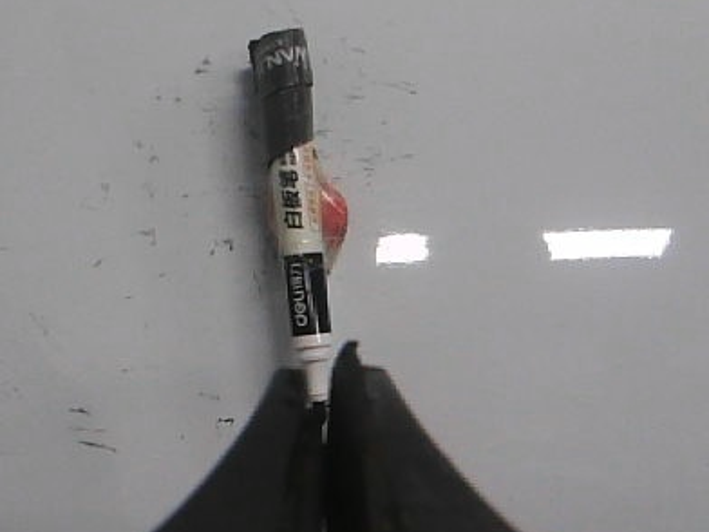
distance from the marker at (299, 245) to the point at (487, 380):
0.132 meters
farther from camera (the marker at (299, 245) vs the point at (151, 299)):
The point at (151, 299)
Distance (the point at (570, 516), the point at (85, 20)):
0.263 meters
